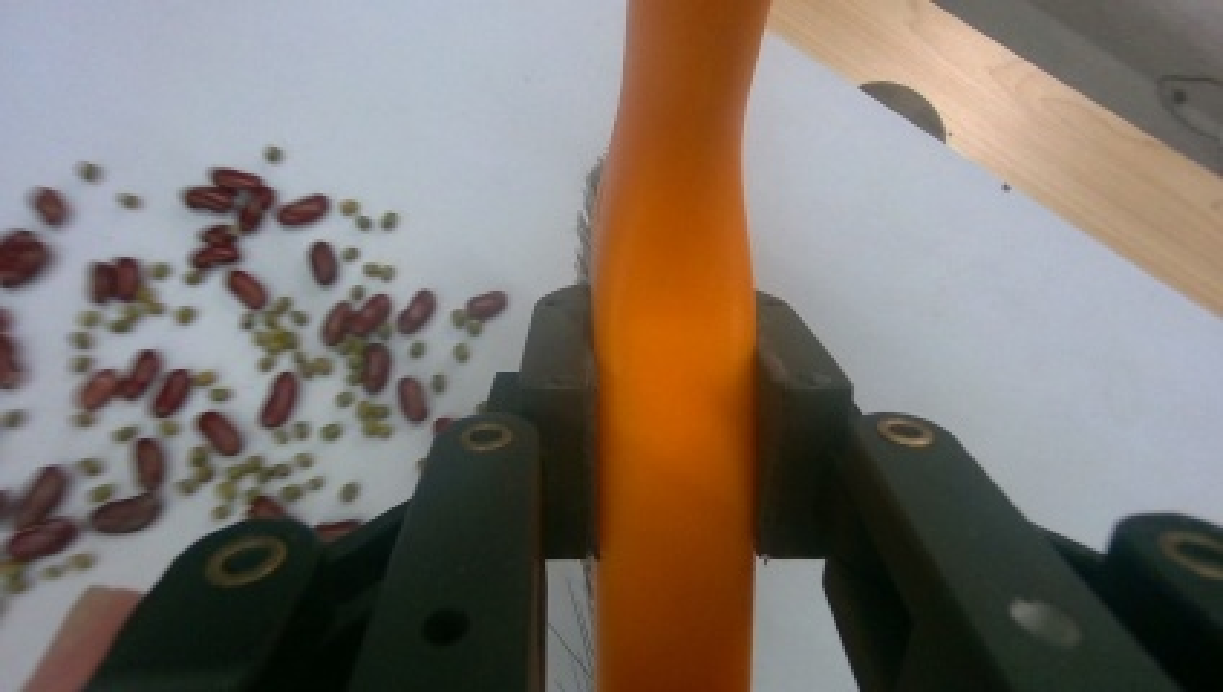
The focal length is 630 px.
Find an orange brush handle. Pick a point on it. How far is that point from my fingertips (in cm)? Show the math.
Where the fingertips would meet: at (660, 382), depth ≈ 11.2 cm
Orange brush handle: at (673, 252), depth ≈ 7.3 cm
Ahead = object depth − fingertip depth = 7.3 − 11.2 = -3.9 cm
Right of the fingertips ≈ -0.1 cm
Down from the fingertips ≈ -1.7 cm
Total distance = √(ahead² + right² + down²) = √((-3.9)² + (-0.1)² + (-1.7)²) = 4.3 cm
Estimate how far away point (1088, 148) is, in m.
0.30
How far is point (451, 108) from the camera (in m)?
0.23
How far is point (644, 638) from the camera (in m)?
0.08
